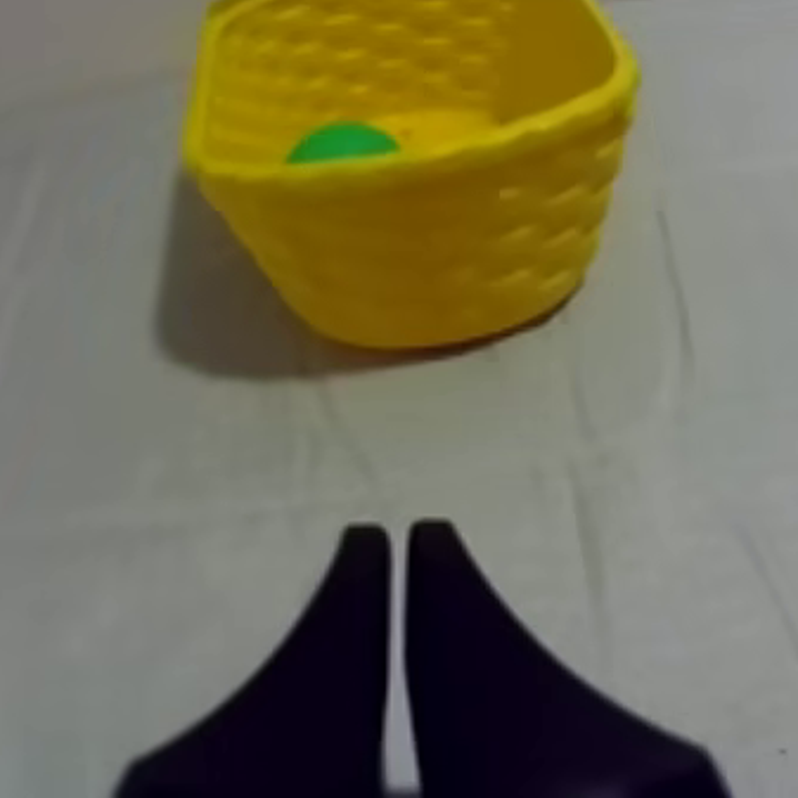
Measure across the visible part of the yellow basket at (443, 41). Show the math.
True size ≈ 17.9 cm
Edge pixels: (185, 144), (621, 144)
Size in pixels = 621 − 185 = 436 px
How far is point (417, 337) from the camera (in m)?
0.406
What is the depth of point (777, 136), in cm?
50.4
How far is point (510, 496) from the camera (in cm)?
35.4
